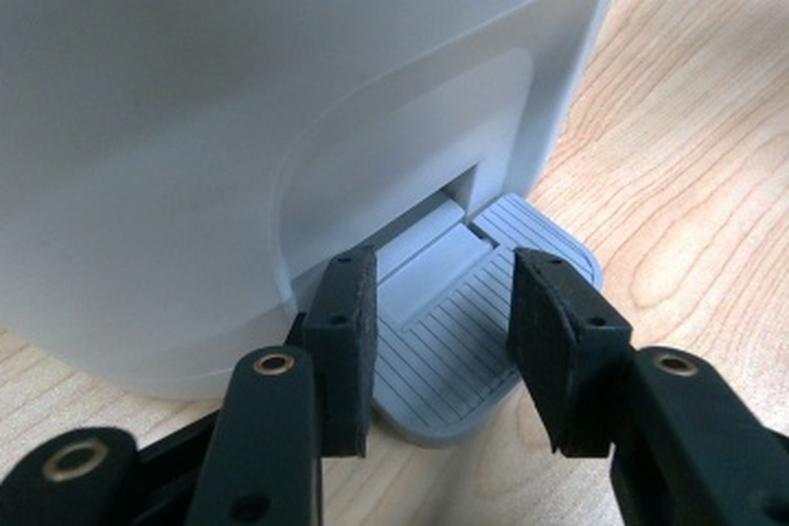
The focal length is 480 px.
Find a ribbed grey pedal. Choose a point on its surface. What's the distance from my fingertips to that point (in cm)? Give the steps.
Where the fingertips would meet: pixel (442, 290), depth ≈ 11.2 cm
Ribbed grey pedal: pixel (446, 367), depth ≈ 9.8 cm
Forward = object depth - fingertip depth = 9.8 - 11.2 = -1.4 cm
Right of the fingertips ≈ -0.1 cm
Down from the fingertips ≈ 1.5 cm
Total distance = sqrt(forward^2 + right^2 + down^2) = sqrt((-1.4)^2 + (-0.1)^2 + 1.5^2) = 2.1 cm
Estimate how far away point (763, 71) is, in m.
0.19
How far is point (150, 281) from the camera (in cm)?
6.5
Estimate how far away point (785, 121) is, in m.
0.17
